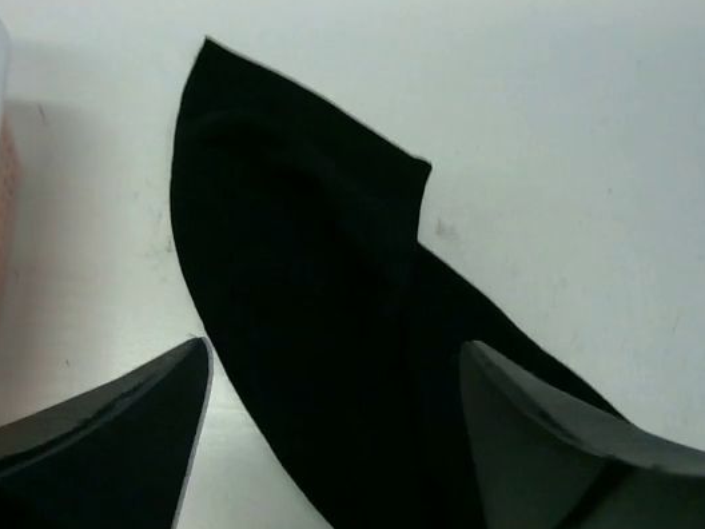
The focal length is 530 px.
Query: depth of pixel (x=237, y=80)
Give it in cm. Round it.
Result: about 40cm
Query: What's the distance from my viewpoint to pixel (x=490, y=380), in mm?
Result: about 117mm
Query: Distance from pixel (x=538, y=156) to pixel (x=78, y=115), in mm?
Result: about 350mm
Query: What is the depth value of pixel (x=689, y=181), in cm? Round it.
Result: about 44cm
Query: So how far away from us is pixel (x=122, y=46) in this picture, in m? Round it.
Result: about 0.40m
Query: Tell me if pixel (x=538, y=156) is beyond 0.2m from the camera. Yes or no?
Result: yes
